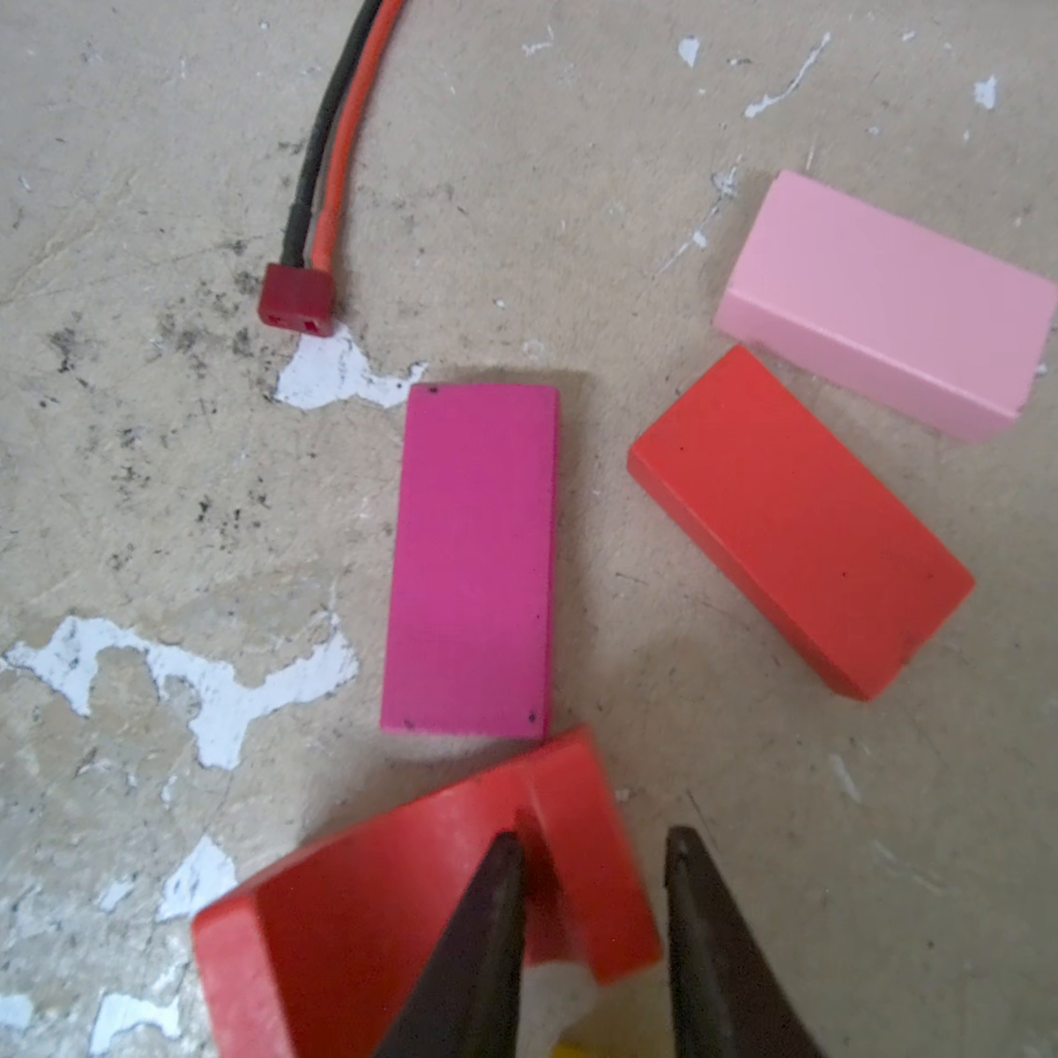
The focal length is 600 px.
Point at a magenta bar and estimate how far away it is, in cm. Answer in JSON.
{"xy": [468, 677], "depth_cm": 10.3}
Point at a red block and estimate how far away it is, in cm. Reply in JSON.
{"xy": [845, 570], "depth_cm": 10.6}
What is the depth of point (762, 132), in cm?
14.0
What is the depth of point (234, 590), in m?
0.12
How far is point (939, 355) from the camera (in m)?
0.11
